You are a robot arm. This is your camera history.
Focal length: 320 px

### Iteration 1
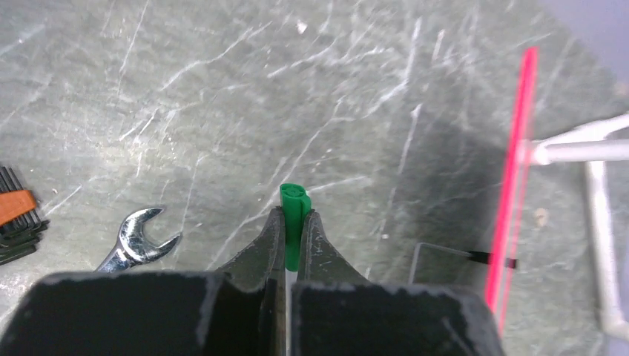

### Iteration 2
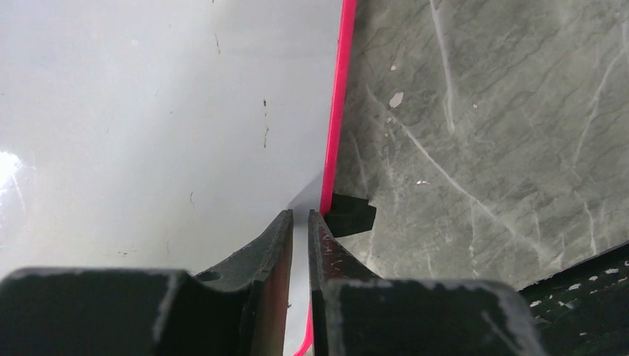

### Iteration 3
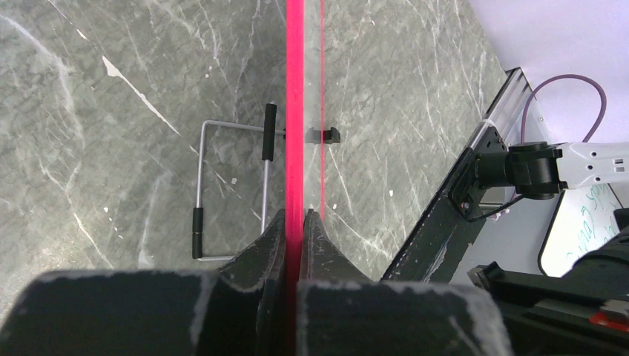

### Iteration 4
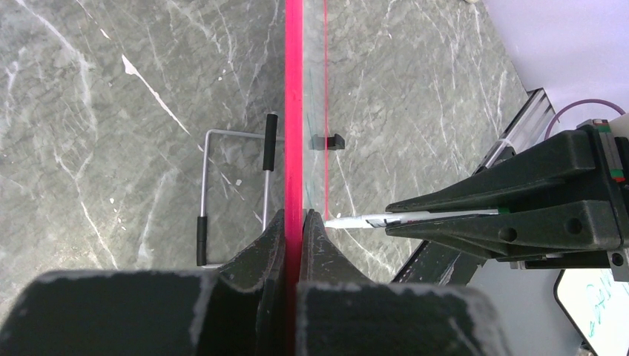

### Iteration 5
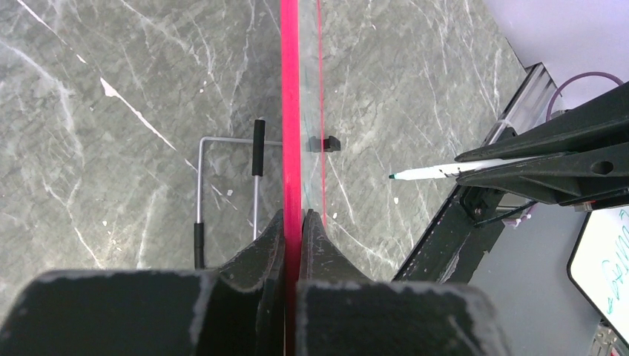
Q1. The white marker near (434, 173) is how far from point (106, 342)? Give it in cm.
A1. 23.3 cm

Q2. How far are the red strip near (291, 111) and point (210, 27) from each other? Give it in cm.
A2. 33.0 cm

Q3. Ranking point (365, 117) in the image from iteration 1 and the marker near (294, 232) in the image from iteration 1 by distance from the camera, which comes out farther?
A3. Point (365, 117) in the image from iteration 1

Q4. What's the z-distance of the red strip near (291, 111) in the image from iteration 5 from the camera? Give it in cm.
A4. 10.9 cm

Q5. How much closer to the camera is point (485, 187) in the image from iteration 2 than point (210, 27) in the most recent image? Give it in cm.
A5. 20.8 cm

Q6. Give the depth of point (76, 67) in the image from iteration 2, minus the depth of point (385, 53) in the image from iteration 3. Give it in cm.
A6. -33.6 cm

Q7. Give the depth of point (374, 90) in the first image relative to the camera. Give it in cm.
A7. 38.5 cm

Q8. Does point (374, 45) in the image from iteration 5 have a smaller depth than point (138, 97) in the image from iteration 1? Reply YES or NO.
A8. NO

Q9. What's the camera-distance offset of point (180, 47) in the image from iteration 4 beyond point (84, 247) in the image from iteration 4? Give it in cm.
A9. 5.0 cm

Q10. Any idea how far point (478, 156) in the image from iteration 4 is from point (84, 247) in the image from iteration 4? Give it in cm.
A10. 60.0 cm

